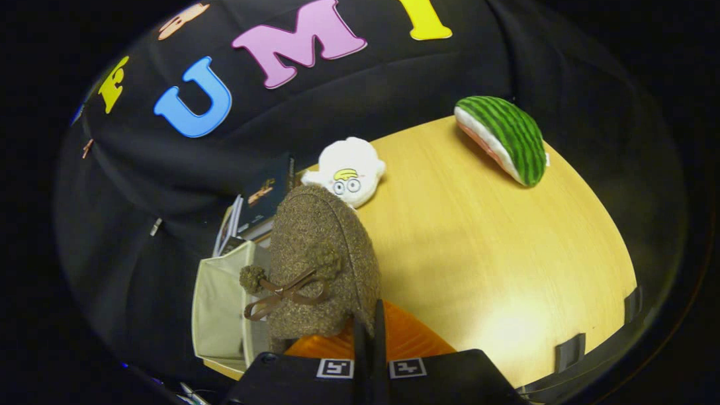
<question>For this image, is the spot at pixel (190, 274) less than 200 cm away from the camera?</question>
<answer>Yep.</answer>
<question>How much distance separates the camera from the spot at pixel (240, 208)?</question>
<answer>53.3 cm.</answer>
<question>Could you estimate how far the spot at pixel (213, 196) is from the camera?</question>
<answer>84.8 cm.</answer>
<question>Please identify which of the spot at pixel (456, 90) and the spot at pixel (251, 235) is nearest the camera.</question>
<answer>The spot at pixel (251, 235).</answer>
